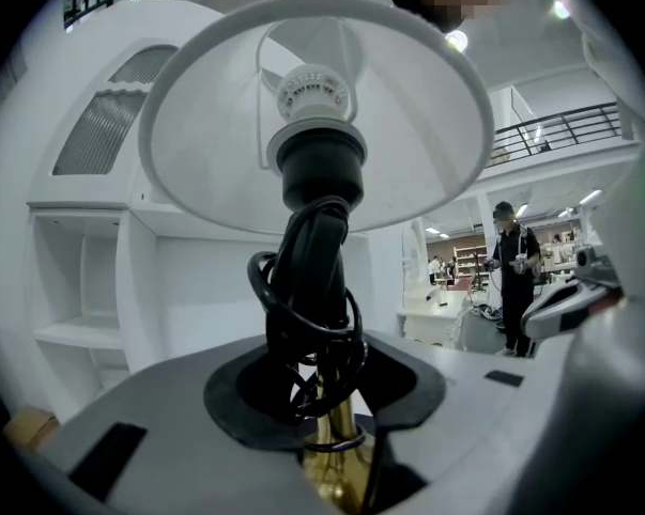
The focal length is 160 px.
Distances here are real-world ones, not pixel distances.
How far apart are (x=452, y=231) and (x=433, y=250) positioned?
992 mm

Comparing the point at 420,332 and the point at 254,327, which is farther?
the point at 420,332

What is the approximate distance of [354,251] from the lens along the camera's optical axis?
672 mm

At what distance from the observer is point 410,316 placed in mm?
1211

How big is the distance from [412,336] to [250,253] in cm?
137.1

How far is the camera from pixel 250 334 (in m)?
0.543

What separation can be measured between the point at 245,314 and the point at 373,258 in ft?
2.797

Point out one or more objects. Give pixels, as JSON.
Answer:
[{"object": "wound black cord", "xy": [306, 324]}, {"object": "brass stem", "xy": [329, 464]}]

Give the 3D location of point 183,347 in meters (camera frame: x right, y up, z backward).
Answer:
(-0.453, -0.301, -0.394)

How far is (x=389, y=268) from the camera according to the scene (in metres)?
1.235

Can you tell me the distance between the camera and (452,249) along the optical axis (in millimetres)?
4870

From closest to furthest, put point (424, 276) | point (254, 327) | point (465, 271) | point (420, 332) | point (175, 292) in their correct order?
1. point (175, 292)
2. point (254, 327)
3. point (420, 332)
4. point (424, 276)
5. point (465, 271)

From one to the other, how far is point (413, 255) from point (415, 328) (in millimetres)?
719

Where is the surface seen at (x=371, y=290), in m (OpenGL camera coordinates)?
(0.190, -0.127, -0.607)

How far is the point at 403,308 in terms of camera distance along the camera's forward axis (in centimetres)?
133.5

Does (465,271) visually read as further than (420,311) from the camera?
Yes

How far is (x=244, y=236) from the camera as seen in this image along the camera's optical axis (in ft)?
1.611

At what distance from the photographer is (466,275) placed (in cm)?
471.6
